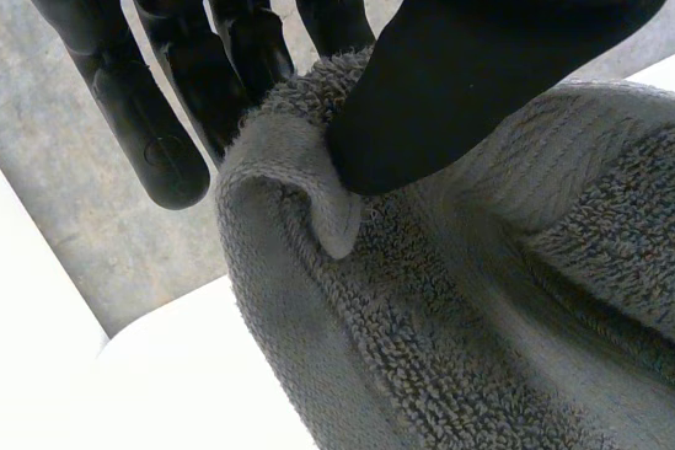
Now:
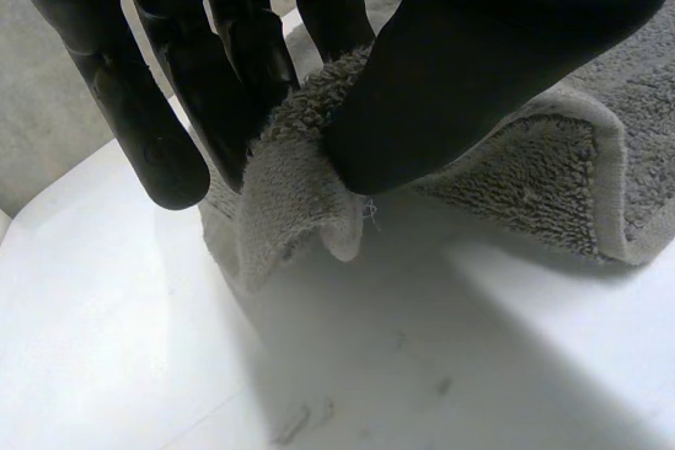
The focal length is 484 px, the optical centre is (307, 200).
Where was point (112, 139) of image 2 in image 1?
[222, 276]
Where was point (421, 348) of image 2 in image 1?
out of view
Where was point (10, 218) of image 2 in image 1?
[109, 337]
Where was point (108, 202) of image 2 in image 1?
[206, 362]
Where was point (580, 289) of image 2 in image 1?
out of view
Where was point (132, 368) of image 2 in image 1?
out of view
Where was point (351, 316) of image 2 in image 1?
out of view
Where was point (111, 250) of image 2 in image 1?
[197, 440]
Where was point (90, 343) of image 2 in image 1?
out of view
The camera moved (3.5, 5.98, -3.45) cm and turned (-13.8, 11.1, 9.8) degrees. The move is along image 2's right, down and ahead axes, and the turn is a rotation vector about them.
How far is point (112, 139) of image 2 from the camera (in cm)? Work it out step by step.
In image 1: (222, 276)
Lens distortion: small
With the camera's turn undone = (222, 276) rotated by (13.8, -11.1, -9.8) degrees = (127, 182)
Parallax in y = 182 - 139 = 43 px
Pixels from centre = 182 - 200 = -18 px
Depth = (focal length · move down - pixels from centre · move ahead) / parallax = (484 · 5.98 - (-18) · (-3.45)) / 43 = (2894.32 - 62.1) / 43 = 2832.22 / 43 = 65.9 cm
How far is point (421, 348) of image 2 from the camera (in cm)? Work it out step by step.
In image 1: out of view, so can't triangulate
Depth by eye ≈ 16.1 cm
